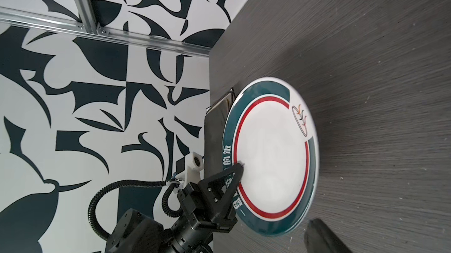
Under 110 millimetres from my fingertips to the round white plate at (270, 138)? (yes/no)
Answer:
no
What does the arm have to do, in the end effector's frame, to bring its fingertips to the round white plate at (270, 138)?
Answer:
right by 59 millimetres; down by 93 millimetres; forward by 202 millimetres
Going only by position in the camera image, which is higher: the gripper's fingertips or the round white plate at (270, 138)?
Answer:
the round white plate at (270, 138)
